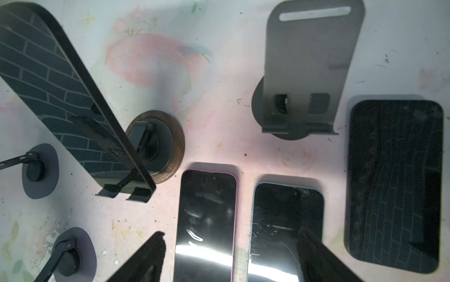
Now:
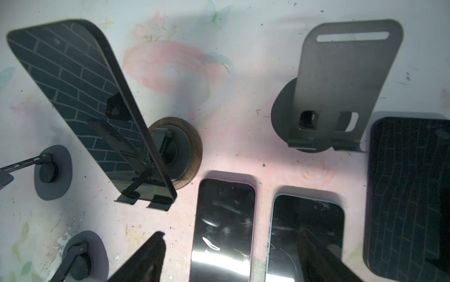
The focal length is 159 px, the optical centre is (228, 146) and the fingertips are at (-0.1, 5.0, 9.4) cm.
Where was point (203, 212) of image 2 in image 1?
[186, 203]
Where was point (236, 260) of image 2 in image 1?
[219, 251]
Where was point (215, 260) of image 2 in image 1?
[198, 252]
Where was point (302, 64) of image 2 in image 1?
[268, 45]
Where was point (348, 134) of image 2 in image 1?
[321, 117]
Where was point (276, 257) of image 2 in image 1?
[258, 245]
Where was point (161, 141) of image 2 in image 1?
[142, 134]
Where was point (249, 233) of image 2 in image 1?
[230, 222]
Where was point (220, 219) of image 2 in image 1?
[203, 210]
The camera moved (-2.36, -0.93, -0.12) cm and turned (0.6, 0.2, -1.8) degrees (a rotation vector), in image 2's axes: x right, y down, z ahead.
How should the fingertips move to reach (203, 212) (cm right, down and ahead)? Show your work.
In image 1: (186, 203)
Lens distortion: small
Without the rotation = (186, 203) rotated by (-0.6, -0.2, 1.8) degrees = (183, 204)
Disparity in x = 183 - 203 = -20 px
Pixels from centre = 183 - 228 = -45 px
Depth = (focal length * move right - pixels from centre * move ahead) / disparity = (159 * (-2.36) - (-45) * (-0.12)) / (-20) = (-375.24 - 5.4) / (-20) = -380.64 / (-20) = 19.0 cm
Right of the camera ≈ -3.0 cm
Down from the camera ≈ 7.3 cm
Offset = (right, down, depth) - fingertips = (-3.0, 7.3, 19.0) - (-0.1, 5.0, 9.4) = (-2.9, 2.3, 9.6) cm
Between the fingers? no
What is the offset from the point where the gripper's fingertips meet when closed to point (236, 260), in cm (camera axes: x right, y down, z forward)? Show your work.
In image 1: (219, 251)
Lens distortion: small
Without the rotation = (219, 251) rotated by (-0.6, -0.2, 1.8) degrees = (215, 253)
Disparity in x = 215 - 236 = -21 px
Pixels from centre = 215 - 228 = -13 px
Depth = (focal length * move right - pixels from centre * move ahead) / disparity = (159 * (-2.36) - (-13) * (-0.12)) / (-21) = (-375.24 - 1.56) / (-21) = -376.8 / (-21) = 17.9 cm
Right of the camera ≈ 0.9 cm
Down from the camera ≈ 11.9 cm
Offset = (right, down, depth) - fingertips = (0.9, 11.9, 17.9) - (-0.1, 5.0, 9.4) = (1.0, 6.9, 8.5) cm
Between the fingers? no
